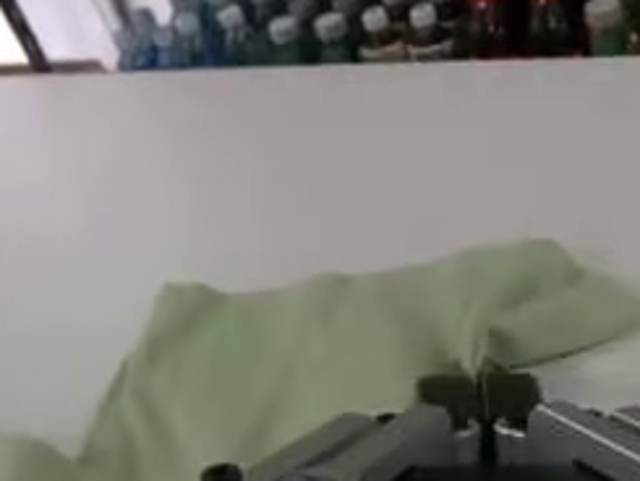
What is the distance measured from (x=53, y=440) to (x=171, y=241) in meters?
0.09

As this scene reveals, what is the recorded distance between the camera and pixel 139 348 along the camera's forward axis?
0.28 m

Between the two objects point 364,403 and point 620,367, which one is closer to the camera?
point 620,367

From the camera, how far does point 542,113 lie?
1.052ft

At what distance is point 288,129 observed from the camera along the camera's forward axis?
0.38 m

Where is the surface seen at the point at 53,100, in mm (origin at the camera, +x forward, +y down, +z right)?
(507, -78, -145)

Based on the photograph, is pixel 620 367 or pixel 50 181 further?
pixel 50 181

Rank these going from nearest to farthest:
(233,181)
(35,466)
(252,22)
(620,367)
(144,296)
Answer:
(620,367) → (35,466) → (144,296) → (233,181) → (252,22)

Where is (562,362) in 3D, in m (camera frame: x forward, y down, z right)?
(0.223, 0.032, 0.064)

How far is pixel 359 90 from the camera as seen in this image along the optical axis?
0.39 meters

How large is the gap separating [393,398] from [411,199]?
0.08 metres

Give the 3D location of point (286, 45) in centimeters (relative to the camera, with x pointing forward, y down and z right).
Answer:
(113.2, -25.2, -4.1)

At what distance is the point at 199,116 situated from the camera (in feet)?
1.40

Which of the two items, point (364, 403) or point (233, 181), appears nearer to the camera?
point (364, 403)

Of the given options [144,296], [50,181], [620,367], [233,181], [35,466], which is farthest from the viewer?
[50,181]

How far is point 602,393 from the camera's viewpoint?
209mm

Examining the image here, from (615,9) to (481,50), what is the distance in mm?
165

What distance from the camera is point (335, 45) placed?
109.3cm

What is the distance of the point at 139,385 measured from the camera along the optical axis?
0.28 metres

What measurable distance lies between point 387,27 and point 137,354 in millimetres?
824

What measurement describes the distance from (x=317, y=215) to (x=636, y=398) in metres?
0.15

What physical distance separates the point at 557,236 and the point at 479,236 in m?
0.03

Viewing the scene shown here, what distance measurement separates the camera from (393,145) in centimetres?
34.2
